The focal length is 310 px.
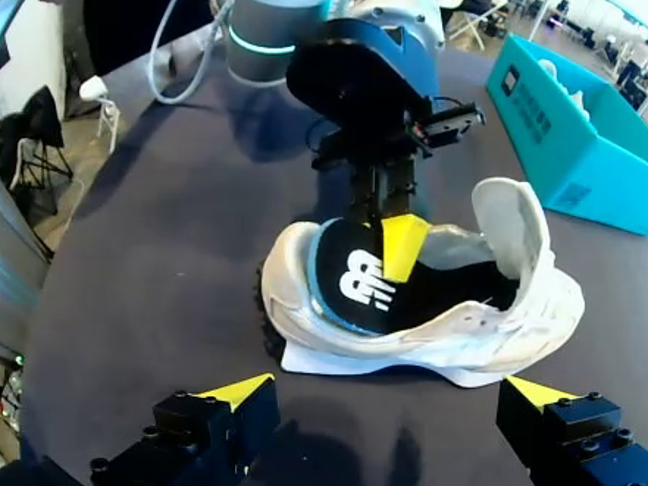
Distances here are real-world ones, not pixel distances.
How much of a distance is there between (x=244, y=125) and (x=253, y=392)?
400mm

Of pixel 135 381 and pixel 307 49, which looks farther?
pixel 135 381

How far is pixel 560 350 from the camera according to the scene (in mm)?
237

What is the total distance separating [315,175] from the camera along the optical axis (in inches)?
14.09

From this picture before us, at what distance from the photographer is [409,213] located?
0.556ft

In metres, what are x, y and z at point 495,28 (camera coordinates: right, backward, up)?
(2.126, -3.026, 3.069)

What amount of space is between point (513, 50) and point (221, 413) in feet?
2.10

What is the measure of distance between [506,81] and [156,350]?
65.7cm

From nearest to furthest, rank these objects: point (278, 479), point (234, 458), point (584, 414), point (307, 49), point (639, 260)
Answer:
1. point (584, 414)
2. point (234, 458)
3. point (307, 49)
4. point (278, 479)
5. point (639, 260)

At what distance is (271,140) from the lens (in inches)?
15.52

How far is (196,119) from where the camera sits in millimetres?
429

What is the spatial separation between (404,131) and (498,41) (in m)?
4.41

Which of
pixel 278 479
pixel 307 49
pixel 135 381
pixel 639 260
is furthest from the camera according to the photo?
pixel 639 260

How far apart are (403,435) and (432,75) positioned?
0.933ft

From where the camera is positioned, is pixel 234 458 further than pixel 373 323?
No

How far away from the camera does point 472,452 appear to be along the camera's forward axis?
192mm

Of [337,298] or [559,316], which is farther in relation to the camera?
[559,316]

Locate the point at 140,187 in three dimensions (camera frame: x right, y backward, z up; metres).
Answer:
(-0.245, -0.352, 0.076)

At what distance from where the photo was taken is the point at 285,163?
0.37 m

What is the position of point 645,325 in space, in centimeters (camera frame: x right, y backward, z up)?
(44.2, -24.2, -10.8)

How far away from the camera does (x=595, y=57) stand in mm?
3325

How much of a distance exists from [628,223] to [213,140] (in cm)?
65.7

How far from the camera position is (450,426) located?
8.15 inches
